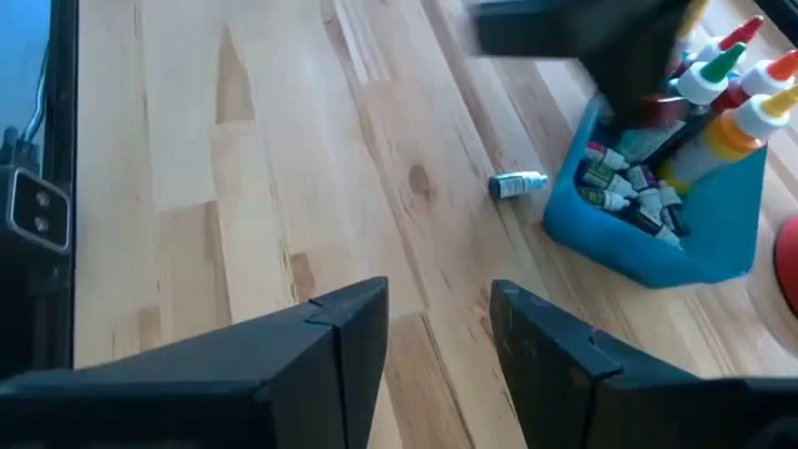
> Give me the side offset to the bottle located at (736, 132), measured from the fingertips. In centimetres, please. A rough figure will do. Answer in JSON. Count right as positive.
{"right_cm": 22}
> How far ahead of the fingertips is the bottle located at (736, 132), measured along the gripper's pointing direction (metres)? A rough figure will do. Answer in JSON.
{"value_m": 0.19}
